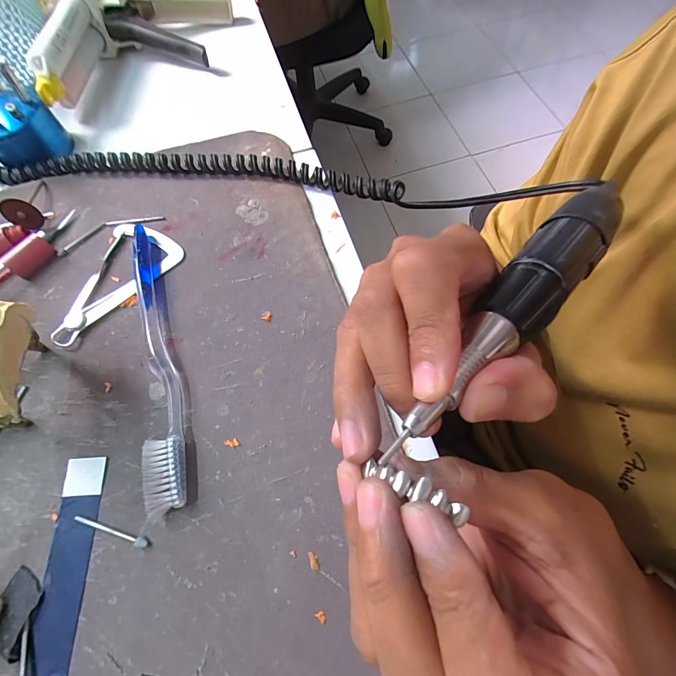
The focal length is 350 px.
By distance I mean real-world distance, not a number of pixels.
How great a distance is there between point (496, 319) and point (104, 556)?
21.4 centimetres

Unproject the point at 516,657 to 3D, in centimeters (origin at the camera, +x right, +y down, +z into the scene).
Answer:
(3.8, 6.8, 7.4)

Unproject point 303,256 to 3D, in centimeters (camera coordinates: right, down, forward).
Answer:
(-2.4, -5.7, 24.4)

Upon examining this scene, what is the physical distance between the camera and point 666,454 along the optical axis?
0.688ft

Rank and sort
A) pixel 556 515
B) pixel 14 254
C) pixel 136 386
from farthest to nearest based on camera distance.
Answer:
pixel 14 254 > pixel 136 386 > pixel 556 515

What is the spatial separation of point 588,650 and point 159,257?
285 millimetres

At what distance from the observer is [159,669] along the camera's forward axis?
0.156m

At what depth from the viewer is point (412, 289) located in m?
0.112

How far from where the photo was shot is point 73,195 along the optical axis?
0.282 meters

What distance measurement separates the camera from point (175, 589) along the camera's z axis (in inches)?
6.61

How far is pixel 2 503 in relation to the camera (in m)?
0.189

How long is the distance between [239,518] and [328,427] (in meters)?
0.064

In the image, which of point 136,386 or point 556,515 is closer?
point 556,515

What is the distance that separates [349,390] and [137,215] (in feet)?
0.804

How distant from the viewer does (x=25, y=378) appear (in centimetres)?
21.8

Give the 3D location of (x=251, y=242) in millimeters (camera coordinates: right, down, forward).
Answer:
(-62, -68, 252)

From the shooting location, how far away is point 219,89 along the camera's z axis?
1.209 feet

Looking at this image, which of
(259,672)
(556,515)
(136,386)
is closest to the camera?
(556,515)

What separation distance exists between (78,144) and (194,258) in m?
0.189

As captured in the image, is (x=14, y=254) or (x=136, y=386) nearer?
(x=136, y=386)

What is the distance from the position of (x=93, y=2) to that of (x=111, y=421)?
38.5cm

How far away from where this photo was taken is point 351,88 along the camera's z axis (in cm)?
144.8

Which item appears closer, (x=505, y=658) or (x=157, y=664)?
(x=505, y=658)
